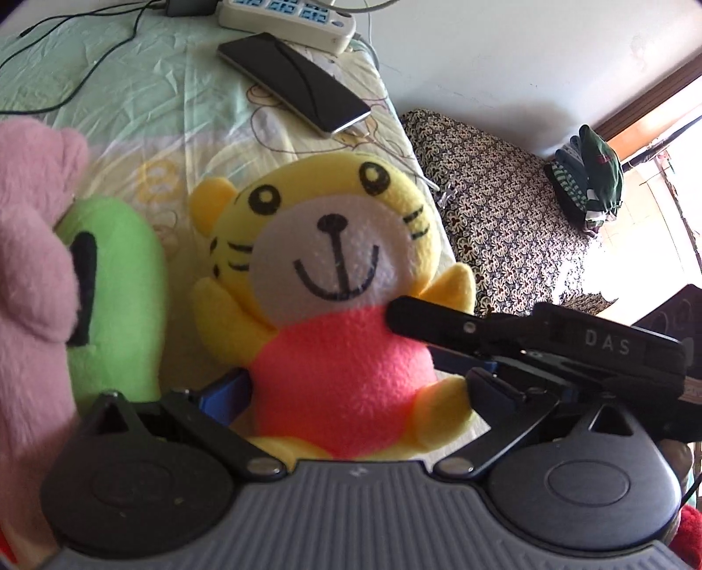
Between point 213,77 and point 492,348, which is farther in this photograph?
point 213,77

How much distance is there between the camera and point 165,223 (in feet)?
0.579

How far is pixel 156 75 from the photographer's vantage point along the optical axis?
0.202m

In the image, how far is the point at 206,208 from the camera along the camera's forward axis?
0.160m

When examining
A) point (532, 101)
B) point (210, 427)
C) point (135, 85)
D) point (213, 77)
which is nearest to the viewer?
point (210, 427)

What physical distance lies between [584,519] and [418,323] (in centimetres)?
10.6

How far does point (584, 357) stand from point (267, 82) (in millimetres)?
307

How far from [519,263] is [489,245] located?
8.3cm

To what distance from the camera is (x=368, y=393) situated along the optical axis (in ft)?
0.422

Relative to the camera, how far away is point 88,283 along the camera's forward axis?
0.251ft

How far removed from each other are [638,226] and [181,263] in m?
1.695

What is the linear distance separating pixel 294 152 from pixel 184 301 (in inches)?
5.72

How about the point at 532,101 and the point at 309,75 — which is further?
the point at 532,101

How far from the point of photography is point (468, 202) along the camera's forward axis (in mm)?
536

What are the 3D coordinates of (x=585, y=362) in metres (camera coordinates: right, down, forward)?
(0.077, 0.024, 0.091)

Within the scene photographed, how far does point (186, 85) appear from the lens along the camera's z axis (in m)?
0.214

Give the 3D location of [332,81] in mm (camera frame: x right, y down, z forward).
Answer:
(-30, -213, 280)

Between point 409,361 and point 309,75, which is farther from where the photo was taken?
point 309,75

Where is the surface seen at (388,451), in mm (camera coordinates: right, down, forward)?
(11, 69, 130)

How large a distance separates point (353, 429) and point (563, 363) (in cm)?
8.6

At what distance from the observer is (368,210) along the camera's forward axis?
0.451ft

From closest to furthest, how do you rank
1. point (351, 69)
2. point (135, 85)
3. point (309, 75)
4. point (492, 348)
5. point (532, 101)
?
point (492, 348), point (135, 85), point (309, 75), point (351, 69), point (532, 101)

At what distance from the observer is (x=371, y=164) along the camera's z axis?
141 mm
